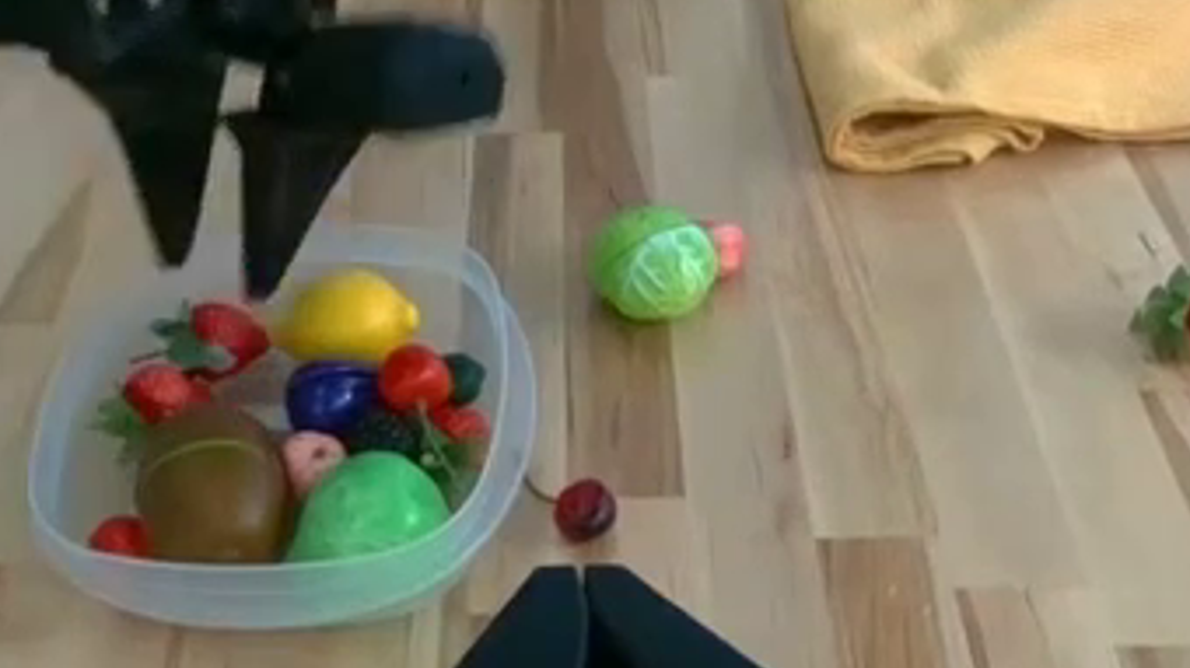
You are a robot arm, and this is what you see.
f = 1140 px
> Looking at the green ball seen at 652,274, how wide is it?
48mm
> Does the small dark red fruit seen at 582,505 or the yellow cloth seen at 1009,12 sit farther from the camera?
The yellow cloth
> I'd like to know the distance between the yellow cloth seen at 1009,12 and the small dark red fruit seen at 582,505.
347mm
